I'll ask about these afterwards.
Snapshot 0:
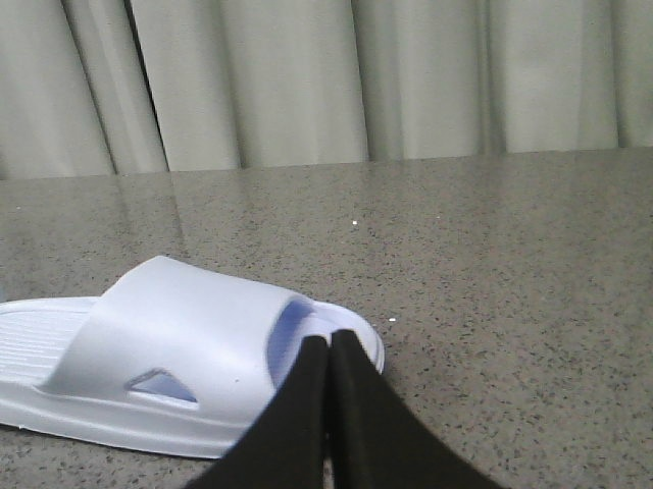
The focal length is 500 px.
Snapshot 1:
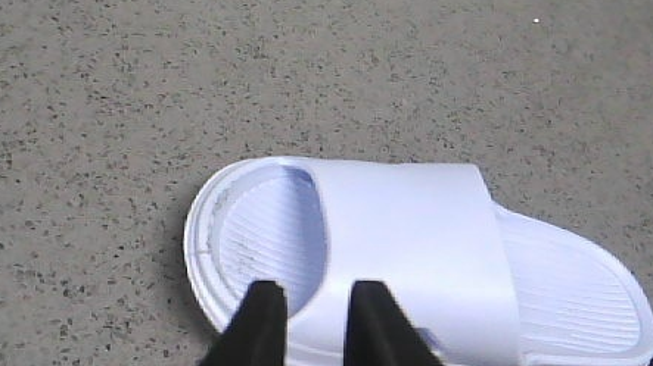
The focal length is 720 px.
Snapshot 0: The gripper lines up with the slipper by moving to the left.
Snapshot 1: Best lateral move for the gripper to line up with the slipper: right.
